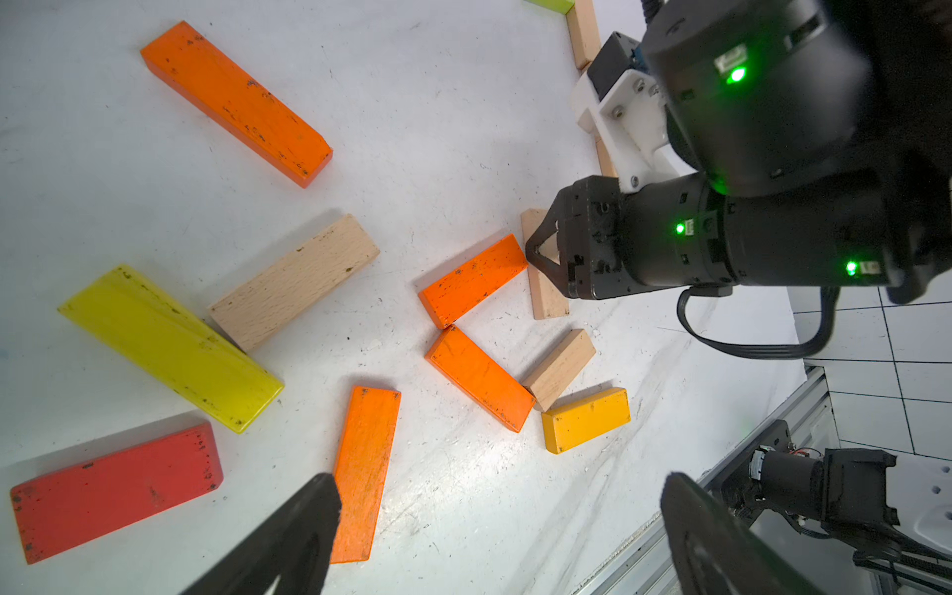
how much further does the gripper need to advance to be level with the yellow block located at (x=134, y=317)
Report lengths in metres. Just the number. 0.073
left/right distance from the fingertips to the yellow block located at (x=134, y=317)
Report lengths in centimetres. left 16.5
